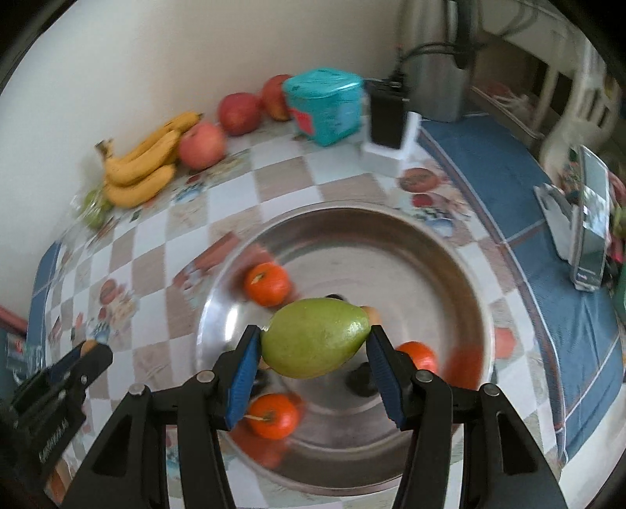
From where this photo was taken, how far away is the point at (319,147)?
The z-distance from the camera to the point at (319,147) is 287 mm.

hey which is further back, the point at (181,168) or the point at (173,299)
Seen from the camera, of the point at (181,168) and the point at (173,299) the further one is the point at (181,168).

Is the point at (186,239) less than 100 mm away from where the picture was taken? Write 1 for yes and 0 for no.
0

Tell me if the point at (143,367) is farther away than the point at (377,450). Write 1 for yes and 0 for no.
1

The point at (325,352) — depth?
The point at (325,352) is at a depth of 101 mm.

